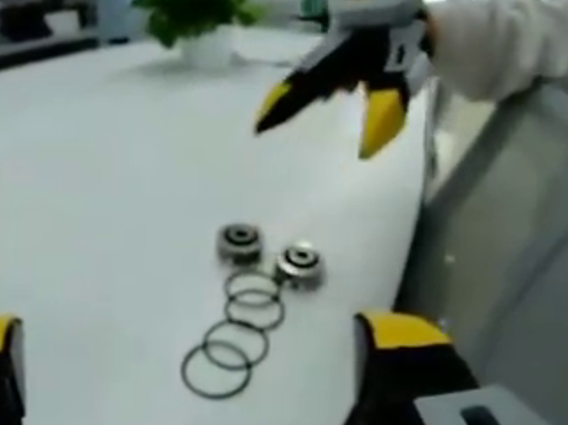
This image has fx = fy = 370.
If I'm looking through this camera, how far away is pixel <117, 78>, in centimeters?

I'd estimate 82.4 centimeters.

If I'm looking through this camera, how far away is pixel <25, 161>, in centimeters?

I'd estimate 41.3 centimeters.

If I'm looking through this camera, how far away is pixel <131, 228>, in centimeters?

I'd estimate 33.7 centimeters.

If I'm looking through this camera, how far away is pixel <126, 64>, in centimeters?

I'd estimate 97.3 centimeters.

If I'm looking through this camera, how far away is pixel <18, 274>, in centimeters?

I'd estimate 25.5 centimeters.

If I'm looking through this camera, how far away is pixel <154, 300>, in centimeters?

I'd estimate 26.9 centimeters.

